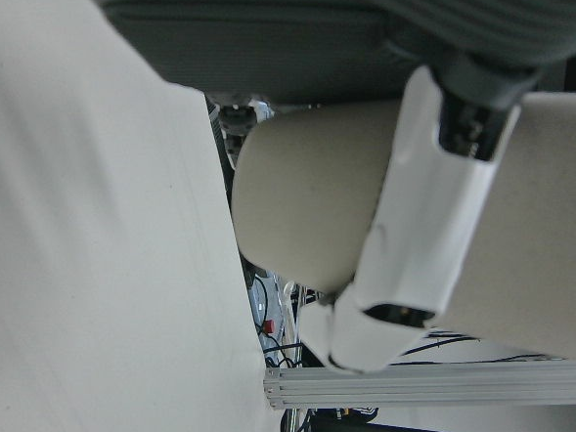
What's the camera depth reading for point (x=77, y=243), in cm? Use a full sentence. Measured from the camera, point (x=77, y=243) is 28.6 cm away.
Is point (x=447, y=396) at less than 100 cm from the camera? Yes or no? yes
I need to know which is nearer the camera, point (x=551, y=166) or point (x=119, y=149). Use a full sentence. Looking at point (x=551, y=166) and point (x=119, y=149), the camera sits closer to point (x=551, y=166).
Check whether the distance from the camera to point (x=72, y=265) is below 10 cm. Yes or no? no
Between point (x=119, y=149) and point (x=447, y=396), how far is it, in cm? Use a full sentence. As the crow flies, point (x=447, y=396) to point (x=119, y=149) is 60.1 cm.
